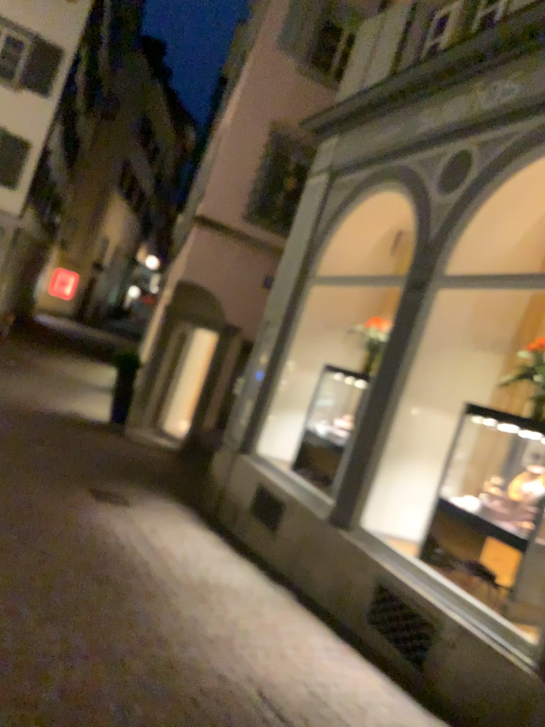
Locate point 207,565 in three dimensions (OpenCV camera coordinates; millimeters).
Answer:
(-510, 1656, 4871)

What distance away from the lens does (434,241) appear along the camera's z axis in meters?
4.81

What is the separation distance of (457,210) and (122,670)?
380 centimetres

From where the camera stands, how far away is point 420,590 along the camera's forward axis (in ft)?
12.5

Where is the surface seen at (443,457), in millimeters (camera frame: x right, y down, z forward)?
(1365, 809, 4910)

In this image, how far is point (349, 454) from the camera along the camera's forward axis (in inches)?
196

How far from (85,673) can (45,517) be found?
2222 mm

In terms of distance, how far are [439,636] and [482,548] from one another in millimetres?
920

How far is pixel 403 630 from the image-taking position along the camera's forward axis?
379 cm

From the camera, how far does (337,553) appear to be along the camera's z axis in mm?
4672

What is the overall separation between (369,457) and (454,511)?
802mm

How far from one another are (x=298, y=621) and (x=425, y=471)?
61.2 inches

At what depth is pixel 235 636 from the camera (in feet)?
11.8

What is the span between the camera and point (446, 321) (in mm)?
4844

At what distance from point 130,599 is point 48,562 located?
2.00 feet

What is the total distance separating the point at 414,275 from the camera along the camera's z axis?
491 centimetres

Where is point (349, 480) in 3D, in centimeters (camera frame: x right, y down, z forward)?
(61, 97, 482)

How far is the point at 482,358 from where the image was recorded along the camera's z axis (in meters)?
4.83
